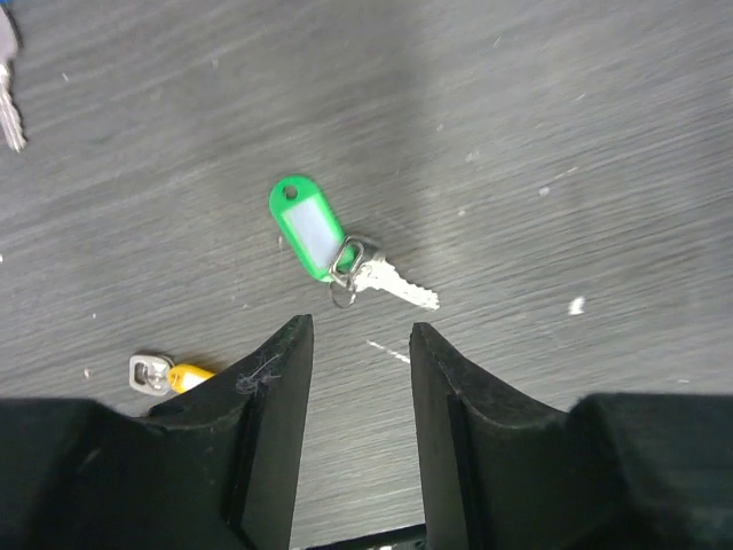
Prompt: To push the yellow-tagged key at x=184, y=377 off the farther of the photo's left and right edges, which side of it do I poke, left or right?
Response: left

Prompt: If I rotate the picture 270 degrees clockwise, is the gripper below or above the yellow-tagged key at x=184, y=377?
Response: above

